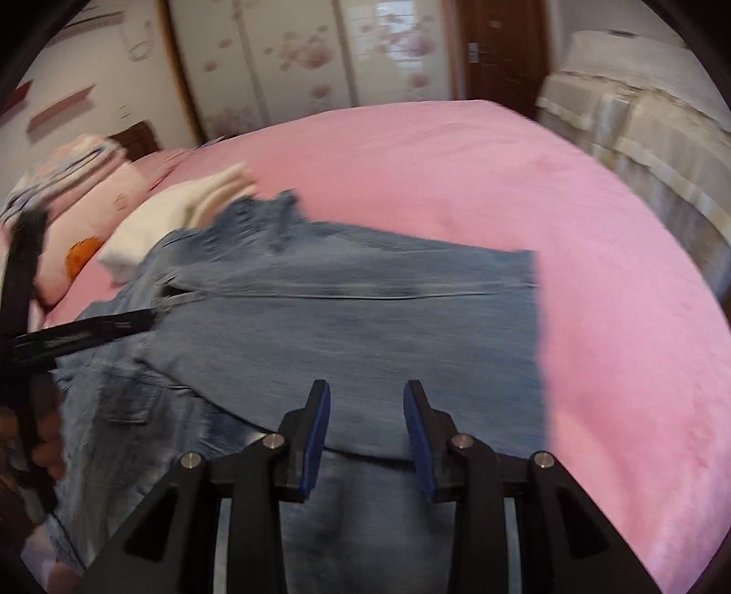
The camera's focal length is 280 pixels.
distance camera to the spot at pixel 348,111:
42.4 inches
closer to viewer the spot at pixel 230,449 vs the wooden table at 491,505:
can't see any wooden table
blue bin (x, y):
not visible
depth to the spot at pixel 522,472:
2.6 inches
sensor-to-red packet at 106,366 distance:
no red packet in view
